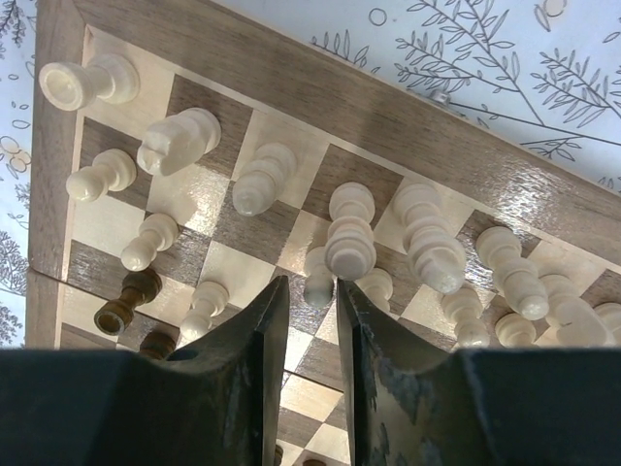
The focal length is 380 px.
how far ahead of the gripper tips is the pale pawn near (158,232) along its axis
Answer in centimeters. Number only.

2

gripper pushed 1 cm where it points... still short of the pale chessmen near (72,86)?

Yes

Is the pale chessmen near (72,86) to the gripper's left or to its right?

left

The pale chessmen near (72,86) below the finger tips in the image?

No

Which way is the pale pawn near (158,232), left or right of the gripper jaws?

left

